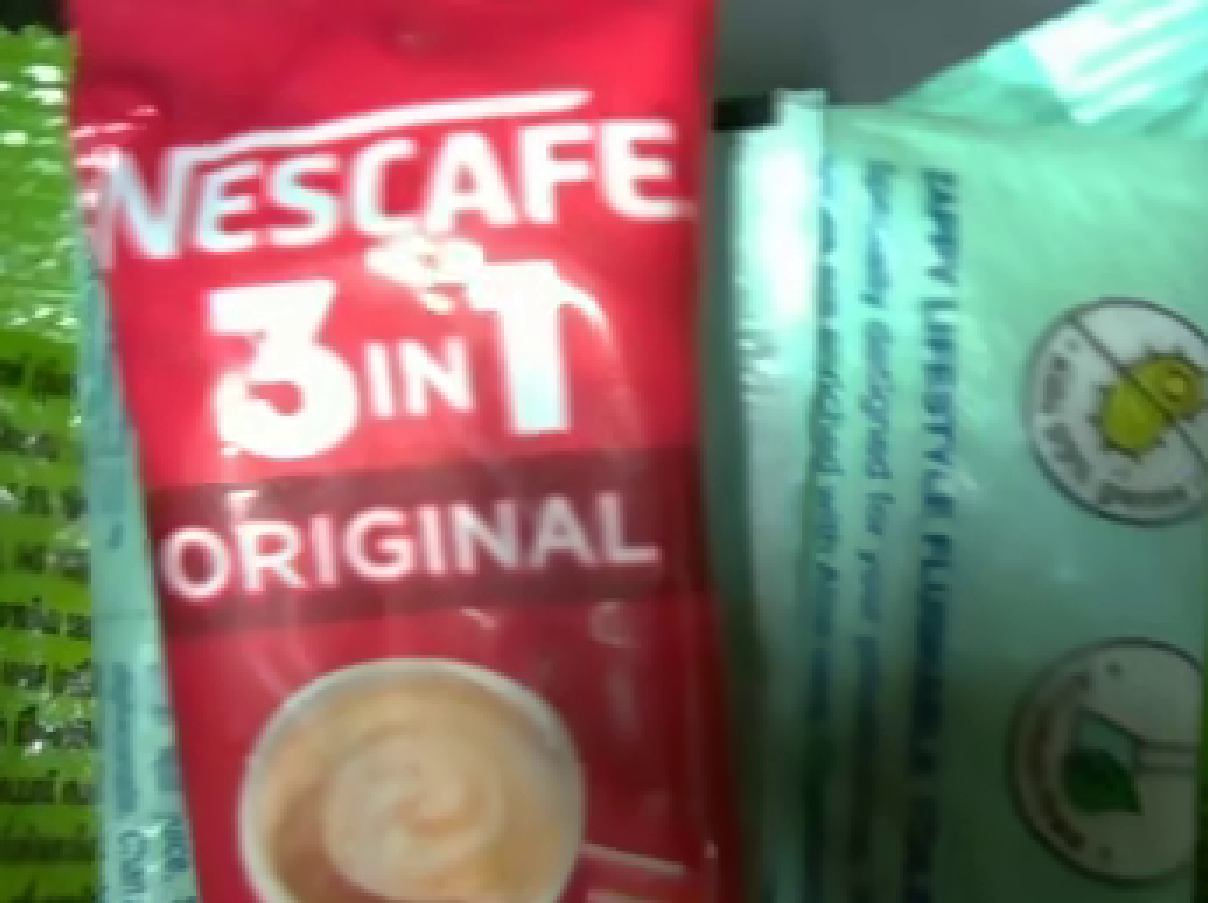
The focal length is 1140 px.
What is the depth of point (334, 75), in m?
0.057
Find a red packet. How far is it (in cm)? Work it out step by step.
Location: (393, 99)
Endpoints: (157, 559), (703, 542)
Size in the image = √((703 - 157)² + (559 - 542)²) = 546 px
Real size ≈ 2.8 cm
Distance = focal length · real size / size in the image = 1140 · 2.8 / 546 = 5.8 cm
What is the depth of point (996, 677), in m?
0.064
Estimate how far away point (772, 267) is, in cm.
6.2
